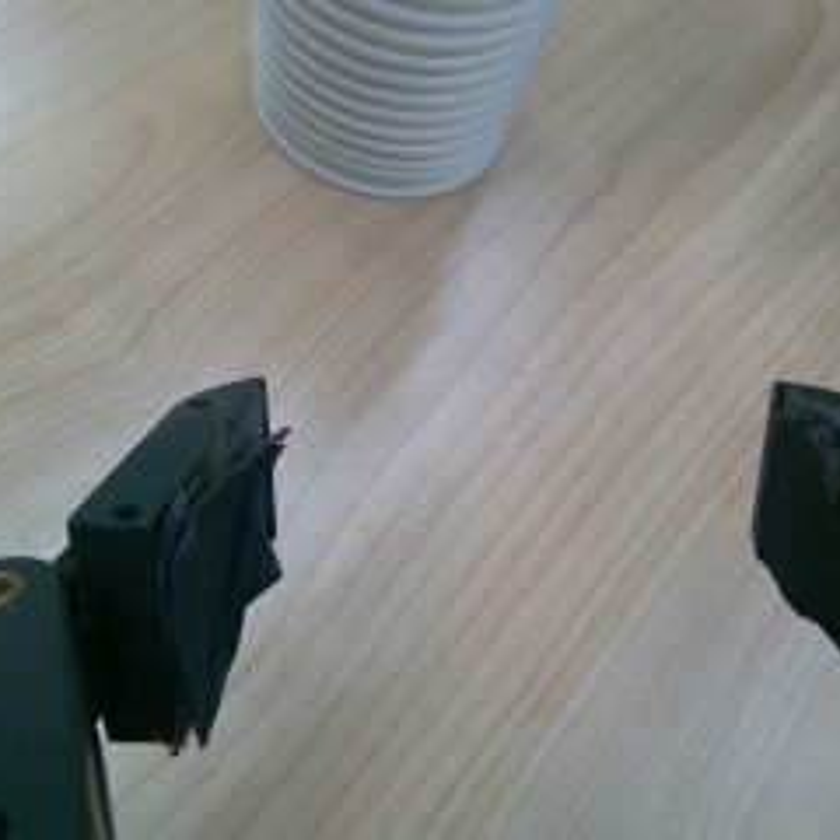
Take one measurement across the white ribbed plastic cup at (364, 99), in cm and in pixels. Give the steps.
Real size ≈ 6.9 cm
Edges: (257, 99), (523, 99)
Size in the image = 523 - 257 = 266 px
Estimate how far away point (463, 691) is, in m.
0.16
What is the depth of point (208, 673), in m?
0.08
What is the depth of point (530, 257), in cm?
20.4
